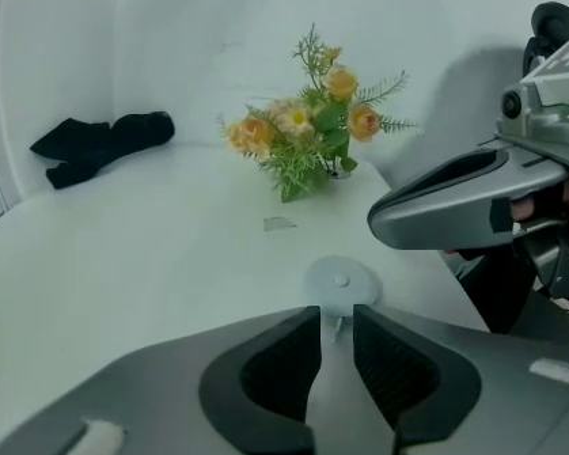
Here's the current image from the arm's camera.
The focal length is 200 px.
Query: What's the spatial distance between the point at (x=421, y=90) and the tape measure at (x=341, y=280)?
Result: Around 42 centimeters.
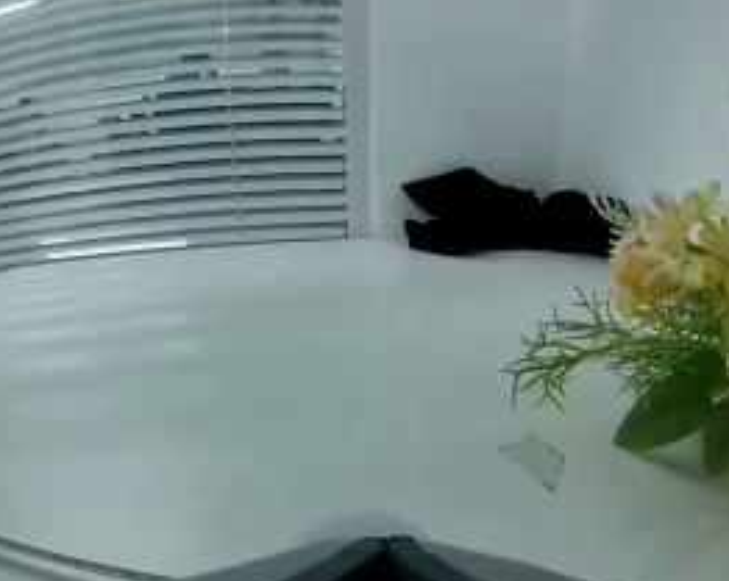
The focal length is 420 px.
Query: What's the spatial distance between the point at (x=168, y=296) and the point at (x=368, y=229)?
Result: Around 29 centimeters.
